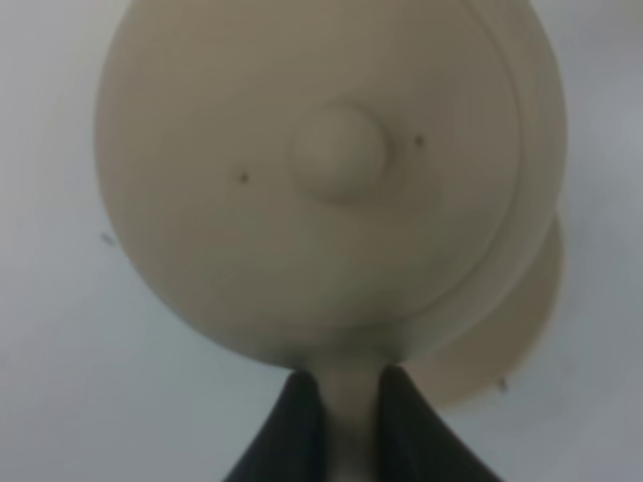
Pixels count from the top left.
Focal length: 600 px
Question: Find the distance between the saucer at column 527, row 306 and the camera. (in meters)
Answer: approx. 0.225 meters

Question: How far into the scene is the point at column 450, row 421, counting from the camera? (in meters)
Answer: approx. 0.230 meters

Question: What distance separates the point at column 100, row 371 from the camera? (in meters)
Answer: approx. 0.212 meters

